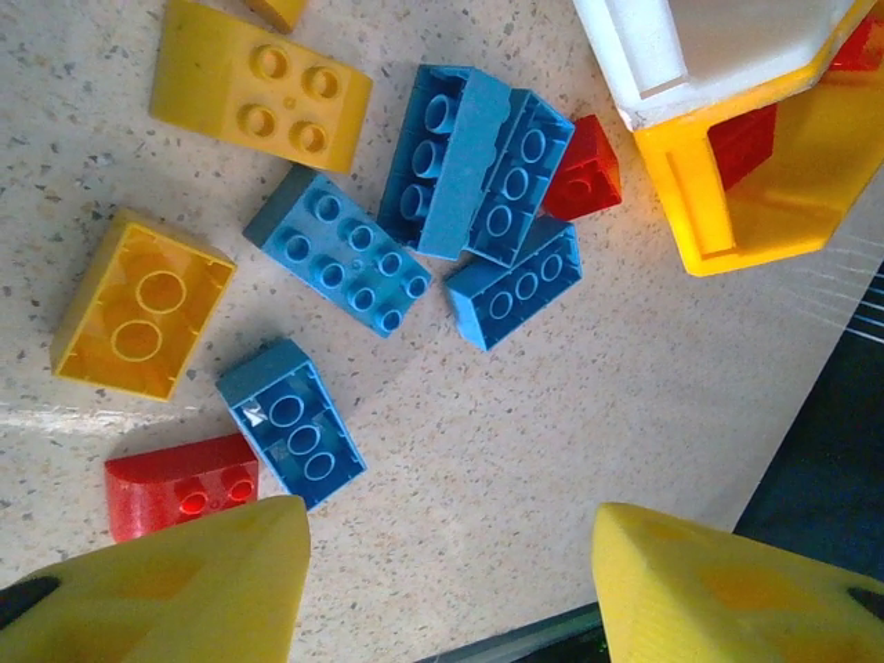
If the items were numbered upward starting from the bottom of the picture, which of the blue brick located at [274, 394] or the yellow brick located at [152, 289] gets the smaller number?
The blue brick.

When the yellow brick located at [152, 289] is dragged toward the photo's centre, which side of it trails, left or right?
Left.

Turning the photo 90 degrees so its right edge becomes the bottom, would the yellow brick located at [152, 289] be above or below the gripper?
Above.

